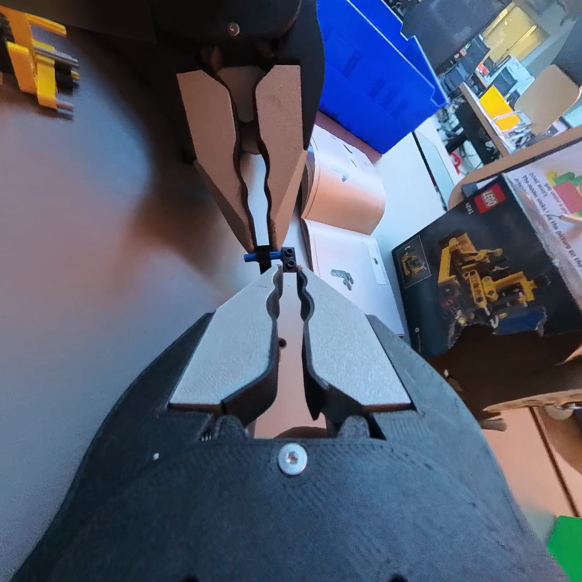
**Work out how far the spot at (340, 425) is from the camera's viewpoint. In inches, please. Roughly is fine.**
Along the camera's viewing axis, the spot at (340, 425) is 3 in out.

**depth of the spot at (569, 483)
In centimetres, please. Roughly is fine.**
In this image, the depth of the spot at (569, 483) is roughly 31 cm.

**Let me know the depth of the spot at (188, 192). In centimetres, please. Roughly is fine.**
Relative to the camera, the spot at (188, 192) sits at a depth of 18 cm.

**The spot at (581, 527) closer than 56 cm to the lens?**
Yes

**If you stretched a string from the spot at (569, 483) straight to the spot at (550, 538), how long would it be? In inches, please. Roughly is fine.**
The actual distance between the spot at (569, 483) and the spot at (550, 538) is close to 4 in.

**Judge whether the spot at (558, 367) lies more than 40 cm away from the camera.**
No

